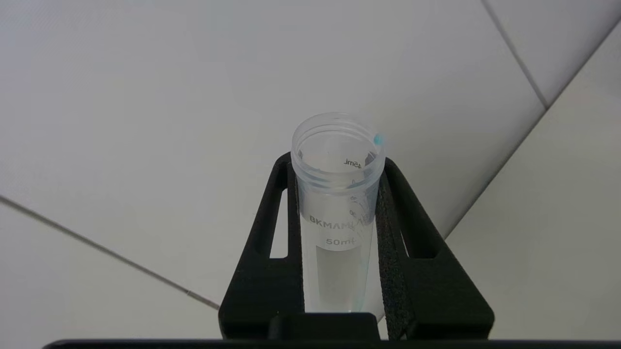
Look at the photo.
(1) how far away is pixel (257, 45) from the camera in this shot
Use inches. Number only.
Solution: 10.0
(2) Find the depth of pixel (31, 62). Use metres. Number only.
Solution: 0.208
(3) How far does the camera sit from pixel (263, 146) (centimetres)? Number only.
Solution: 27.3
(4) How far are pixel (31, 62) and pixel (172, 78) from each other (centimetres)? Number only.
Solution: 8.7
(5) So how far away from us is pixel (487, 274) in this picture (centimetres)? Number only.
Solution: 31.7
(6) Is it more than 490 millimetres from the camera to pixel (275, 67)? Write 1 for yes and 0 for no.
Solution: 0
